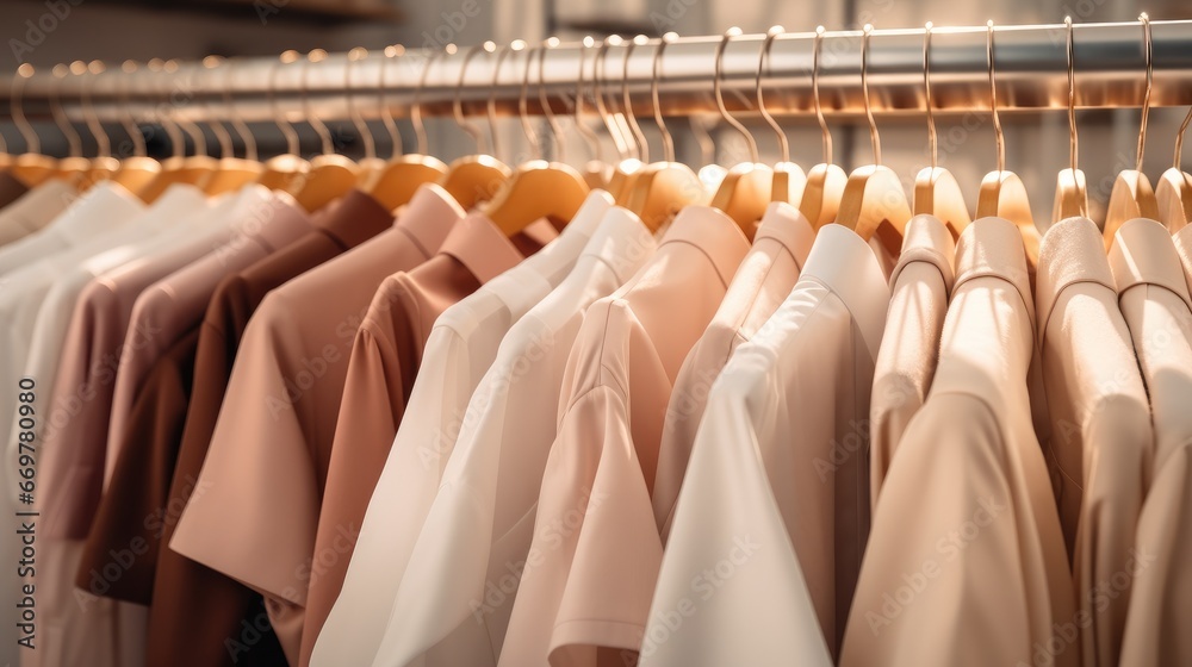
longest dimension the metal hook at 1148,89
0.12m
